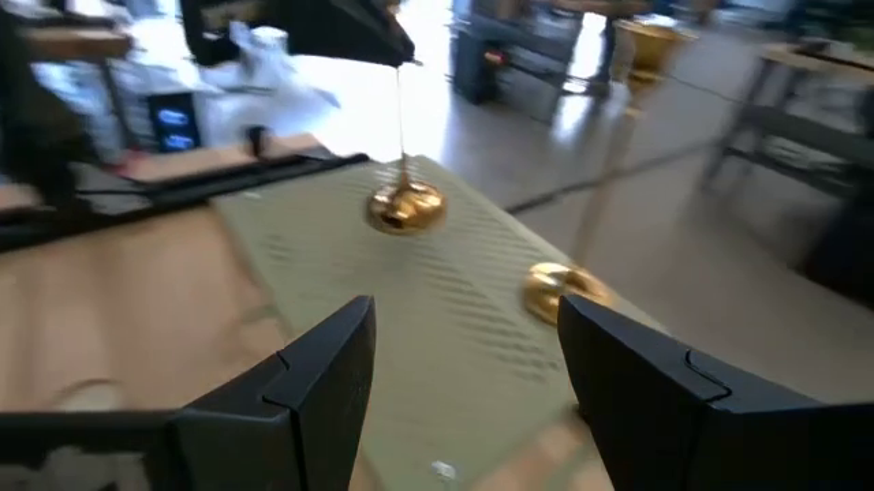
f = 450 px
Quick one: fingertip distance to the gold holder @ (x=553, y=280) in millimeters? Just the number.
245
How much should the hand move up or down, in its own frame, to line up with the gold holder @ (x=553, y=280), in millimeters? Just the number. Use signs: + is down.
91
